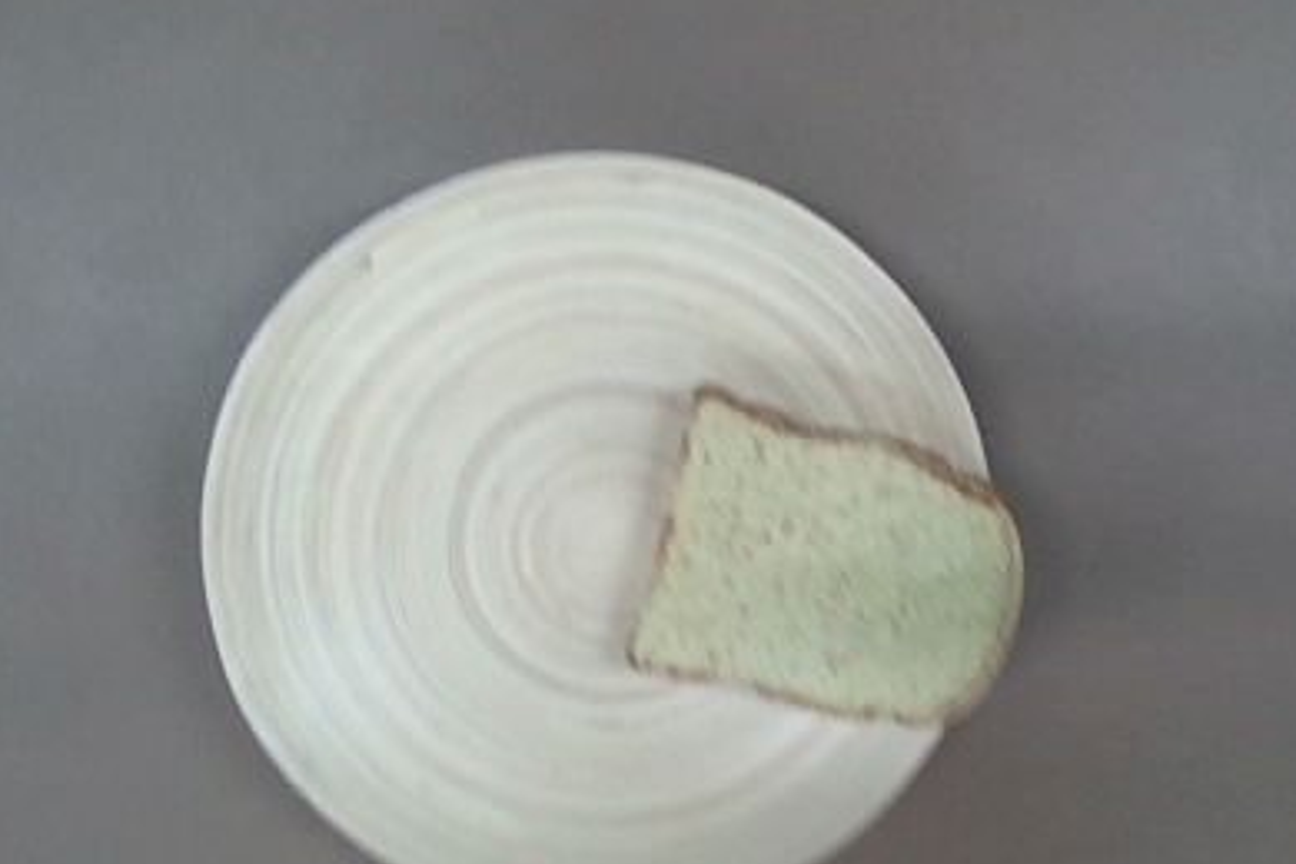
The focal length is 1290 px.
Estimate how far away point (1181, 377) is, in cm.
55.7
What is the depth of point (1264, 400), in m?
0.564
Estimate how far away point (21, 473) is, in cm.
49.6
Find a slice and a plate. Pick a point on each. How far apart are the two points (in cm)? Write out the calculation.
Slice: pixel (835, 569), depth ≈ 50.3 cm
Plate: pixel (453, 413), depth ≈ 50.0 cm
Offset across the image ≈ 16.0 cm
Depth offset = 50.3 − 50.0 = 0.3 cm
Total distance = √(offset across the image² + depth offset²) = √(16.0² + 0.3²) = 16.0 cm
